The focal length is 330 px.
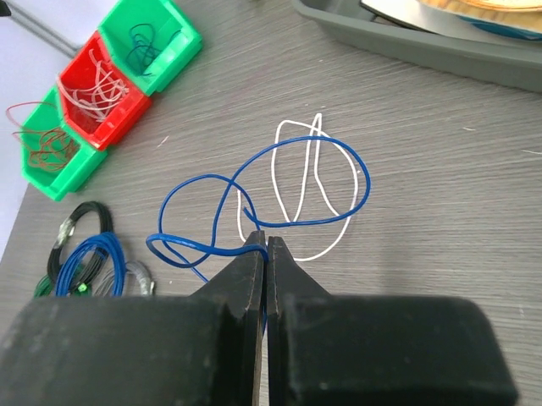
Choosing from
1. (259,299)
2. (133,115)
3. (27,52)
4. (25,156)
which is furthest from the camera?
(27,52)

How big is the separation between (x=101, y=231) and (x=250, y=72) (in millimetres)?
308

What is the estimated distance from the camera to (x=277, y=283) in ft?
0.286

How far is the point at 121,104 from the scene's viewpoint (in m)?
0.504

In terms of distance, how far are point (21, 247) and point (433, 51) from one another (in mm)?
741

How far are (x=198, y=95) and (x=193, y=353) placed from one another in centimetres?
49.0

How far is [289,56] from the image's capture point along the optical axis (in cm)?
40.6

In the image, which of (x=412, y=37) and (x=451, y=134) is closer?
(x=412, y=37)

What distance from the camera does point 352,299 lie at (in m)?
0.035

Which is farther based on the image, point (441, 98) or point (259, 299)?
point (441, 98)

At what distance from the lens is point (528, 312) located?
214 millimetres

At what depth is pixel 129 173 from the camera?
51.1 cm

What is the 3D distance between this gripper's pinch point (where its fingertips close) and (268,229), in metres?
0.193

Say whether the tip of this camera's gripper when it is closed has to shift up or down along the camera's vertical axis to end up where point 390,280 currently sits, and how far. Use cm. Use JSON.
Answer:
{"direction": "down", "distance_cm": 4.4}

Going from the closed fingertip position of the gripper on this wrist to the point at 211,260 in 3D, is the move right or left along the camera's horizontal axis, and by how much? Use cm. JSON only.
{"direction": "left", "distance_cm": 6.5}

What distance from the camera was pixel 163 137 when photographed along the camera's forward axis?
493 millimetres

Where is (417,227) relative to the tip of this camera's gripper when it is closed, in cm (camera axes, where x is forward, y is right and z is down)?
(11.8, 12.0, 0.3)

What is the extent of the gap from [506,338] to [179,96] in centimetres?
48.4

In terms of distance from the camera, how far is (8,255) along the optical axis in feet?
2.131

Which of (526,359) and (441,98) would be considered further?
(441,98)

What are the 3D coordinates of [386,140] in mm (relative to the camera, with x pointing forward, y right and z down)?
(304, 105, -57)

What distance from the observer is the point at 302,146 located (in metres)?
0.353

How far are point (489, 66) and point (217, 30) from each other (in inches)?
15.71

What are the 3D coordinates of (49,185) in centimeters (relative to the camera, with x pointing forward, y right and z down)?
(54.5, -37.0, -2.8)

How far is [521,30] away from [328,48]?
0.208 m

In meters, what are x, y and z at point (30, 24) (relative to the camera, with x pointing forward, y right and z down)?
(0.771, -0.567, -0.418)

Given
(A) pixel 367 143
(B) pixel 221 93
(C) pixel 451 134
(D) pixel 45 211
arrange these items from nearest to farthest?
1. (C) pixel 451 134
2. (A) pixel 367 143
3. (B) pixel 221 93
4. (D) pixel 45 211
